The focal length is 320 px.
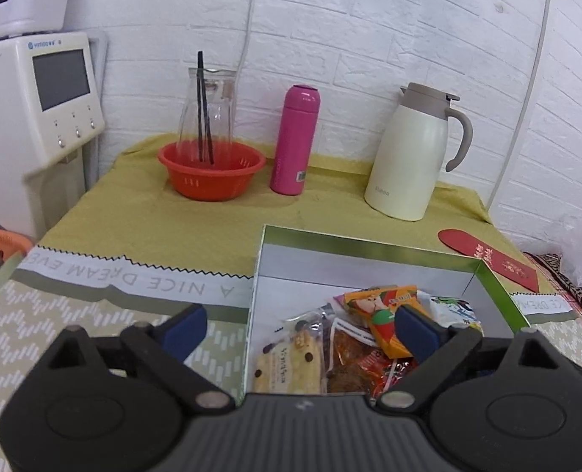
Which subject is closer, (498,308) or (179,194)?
(498,308)

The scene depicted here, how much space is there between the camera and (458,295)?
374mm

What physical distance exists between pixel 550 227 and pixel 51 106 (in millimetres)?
1303

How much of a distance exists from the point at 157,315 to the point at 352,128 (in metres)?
0.510

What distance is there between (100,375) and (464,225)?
702 mm

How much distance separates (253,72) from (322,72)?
133 millimetres

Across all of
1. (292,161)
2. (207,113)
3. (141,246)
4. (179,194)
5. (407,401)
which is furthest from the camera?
(292,161)

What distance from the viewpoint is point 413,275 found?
0.354 m

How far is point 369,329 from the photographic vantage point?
0.253 m

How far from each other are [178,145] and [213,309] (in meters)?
0.295

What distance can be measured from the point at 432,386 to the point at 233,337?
0.237 meters

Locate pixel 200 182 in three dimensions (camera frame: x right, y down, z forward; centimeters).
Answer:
(-13.8, -8.1, 46.0)

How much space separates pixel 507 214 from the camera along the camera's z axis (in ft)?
2.406

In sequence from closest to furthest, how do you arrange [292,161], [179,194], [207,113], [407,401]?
[407,401] < [207,113] < [179,194] < [292,161]

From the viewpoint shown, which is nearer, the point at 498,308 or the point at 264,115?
the point at 498,308

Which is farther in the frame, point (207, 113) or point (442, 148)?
point (442, 148)

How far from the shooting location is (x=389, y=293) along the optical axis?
10.82 inches

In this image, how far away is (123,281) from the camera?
0.985 ft

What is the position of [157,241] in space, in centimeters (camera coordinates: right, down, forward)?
(-17.0, 0.7, 37.6)

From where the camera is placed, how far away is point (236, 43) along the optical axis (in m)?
0.506

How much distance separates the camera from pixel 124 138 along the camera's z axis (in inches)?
22.77

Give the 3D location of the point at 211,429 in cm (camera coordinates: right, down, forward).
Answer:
(-1.5, 3.7, 5.0)

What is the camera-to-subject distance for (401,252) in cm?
33.9
